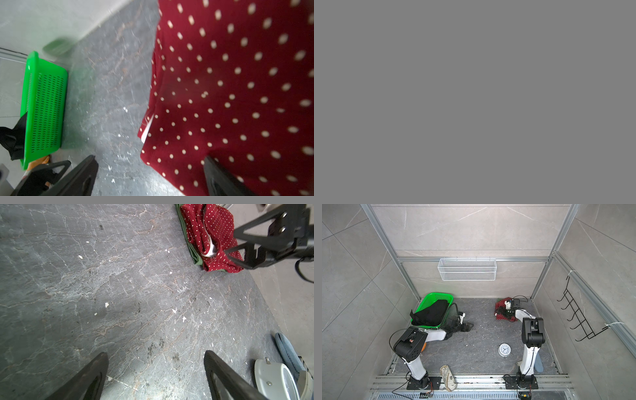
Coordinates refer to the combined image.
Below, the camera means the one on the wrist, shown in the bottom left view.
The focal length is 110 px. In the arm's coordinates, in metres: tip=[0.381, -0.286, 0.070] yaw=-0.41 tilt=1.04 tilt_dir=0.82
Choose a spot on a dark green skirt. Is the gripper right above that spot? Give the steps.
Dark green skirt: pixel (197, 258)
Spot straight below the gripper: (135, 359)
Error right in the picture: about 0.132 m
Error up in the picture: about 0.207 m
Picture right, in the arm's axes = (cos(yaw), sin(yaw)) = (cos(-0.41), sin(-0.41)) = (0.917, -0.399)
Picture up, in the arm's axes = (-sin(yaw), cos(yaw)) = (0.399, 0.917)
Move = error right * picture right + error up * picture up = 0.132 * (0.917, -0.399) + 0.207 * (0.399, 0.917) = (0.204, 0.137) m
New position = tip + move = (0.381, -0.286) + (0.204, 0.137) = (0.585, -0.149) m
Distance to move = sqrt(0.204^2 + 0.137^2) = 0.246 m
Lined up (within 0.02 m)? 0.246 >= 0.02, so no
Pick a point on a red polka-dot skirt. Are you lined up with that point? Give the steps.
Red polka-dot skirt: pixel (219, 226)
Spot straight below the gripper: (135, 359)
Error right in the picture: about 0.191 m
Error up in the picture: about 0.311 m
Picture right, in the arm's axes = (cos(yaw), sin(yaw)) = (cos(-0.41), sin(-0.41)) = (0.917, -0.399)
Picture up, in the arm's axes = (-sin(yaw), cos(yaw)) = (0.399, 0.917)
Move = error right * picture right + error up * picture up = 0.191 * (0.917, -0.399) + 0.311 * (0.399, 0.917) = (0.299, 0.209) m
New position = tip + move = (0.381, -0.286) + (0.299, 0.209) = (0.680, -0.077) m
Distance to move = sqrt(0.299^2 + 0.209^2) = 0.365 m
Lined up (within 0.02 m)? 0.365 >= 0.02, so no
